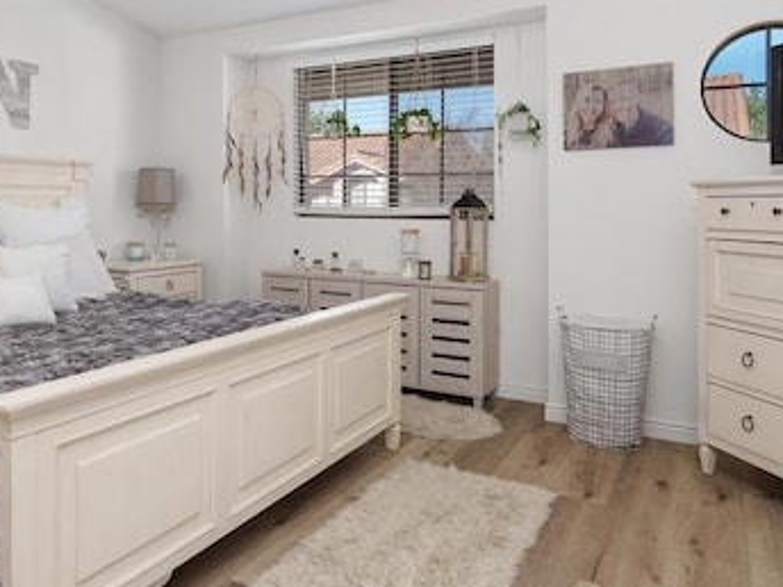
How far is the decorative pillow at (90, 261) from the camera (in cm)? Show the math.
Opposite edges: (71, 238), (98, 298)
Physical size: about 34.1 cm
Size in the image = sqrt((98 - 71)^2 + (298 - 238)^2) = 66 px
Focal length: about 670 px
Depth = focal length * physical size / size in the image = 670 * 34.1 / 66 = 346.2 cm
